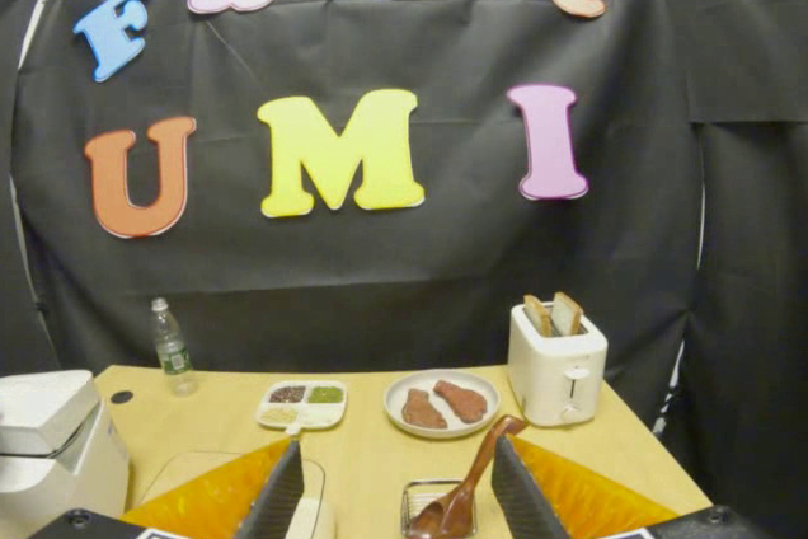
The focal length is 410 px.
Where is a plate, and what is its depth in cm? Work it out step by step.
Location: (422, 379)
Endpoints: (384, 404), (498, 404)
Apparent size = 498 - 384 = 114 px
True size: about 20.3 cm
Distance = focal length * true size / apparent size = 410 * 20.3 / 114 = 73.0 cm
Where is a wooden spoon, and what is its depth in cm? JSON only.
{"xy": [438, 523], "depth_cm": 33.6}
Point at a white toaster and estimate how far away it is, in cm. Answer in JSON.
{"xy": [558, 364], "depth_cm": 56.1}
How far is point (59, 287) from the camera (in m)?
0.791
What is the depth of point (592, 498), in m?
0.091
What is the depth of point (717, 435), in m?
0.774
